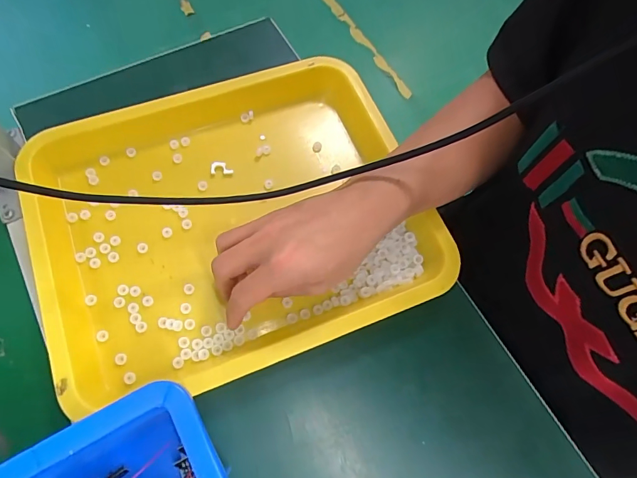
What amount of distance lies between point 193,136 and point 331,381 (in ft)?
0.851

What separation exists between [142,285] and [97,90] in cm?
24.0

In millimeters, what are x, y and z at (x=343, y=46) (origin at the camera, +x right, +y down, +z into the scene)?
(103, -824, 1703)

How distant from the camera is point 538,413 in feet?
1.113

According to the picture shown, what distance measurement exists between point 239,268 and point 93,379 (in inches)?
5.80

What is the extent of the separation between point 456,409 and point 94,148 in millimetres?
387

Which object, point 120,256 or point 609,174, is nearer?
point 609,174

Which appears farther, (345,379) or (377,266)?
(377,266)

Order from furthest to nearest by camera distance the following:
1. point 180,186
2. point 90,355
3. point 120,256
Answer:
point 180,186 > point 120,256 > point 90,355

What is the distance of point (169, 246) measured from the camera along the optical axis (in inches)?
13.36

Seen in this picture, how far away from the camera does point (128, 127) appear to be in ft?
1.132

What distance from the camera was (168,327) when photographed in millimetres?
311

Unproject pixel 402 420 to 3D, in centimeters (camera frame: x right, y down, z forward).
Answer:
(6.5, 14.2, 31.7)

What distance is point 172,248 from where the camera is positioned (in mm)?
340

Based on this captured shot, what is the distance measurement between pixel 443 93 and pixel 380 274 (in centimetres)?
134.9

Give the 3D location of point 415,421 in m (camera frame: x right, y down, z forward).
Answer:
(0.075, 0.143, 0.318)

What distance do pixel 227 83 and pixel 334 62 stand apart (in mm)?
109

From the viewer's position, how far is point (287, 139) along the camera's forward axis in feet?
1.291

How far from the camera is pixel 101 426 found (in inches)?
8.78

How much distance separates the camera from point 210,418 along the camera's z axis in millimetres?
284

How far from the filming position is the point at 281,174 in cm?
37.6

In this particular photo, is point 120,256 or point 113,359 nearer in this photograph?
point 113,359

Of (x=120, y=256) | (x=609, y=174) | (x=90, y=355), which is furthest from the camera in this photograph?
(x=120, y=256)
